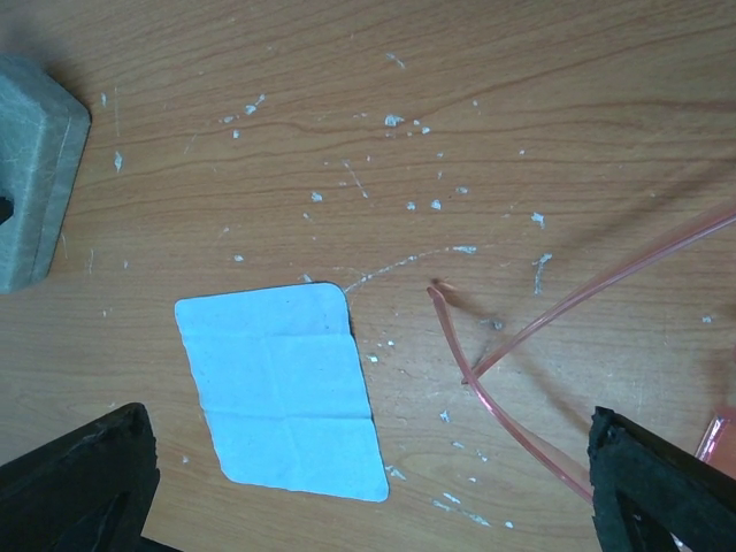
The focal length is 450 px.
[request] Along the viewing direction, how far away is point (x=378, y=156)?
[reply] 21.5 centimetres.
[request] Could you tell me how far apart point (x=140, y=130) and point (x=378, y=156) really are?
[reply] 16.0 centimetres.
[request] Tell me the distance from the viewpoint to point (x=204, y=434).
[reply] 32.6 centimetres.
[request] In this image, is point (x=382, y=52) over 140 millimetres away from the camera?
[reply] Yes.
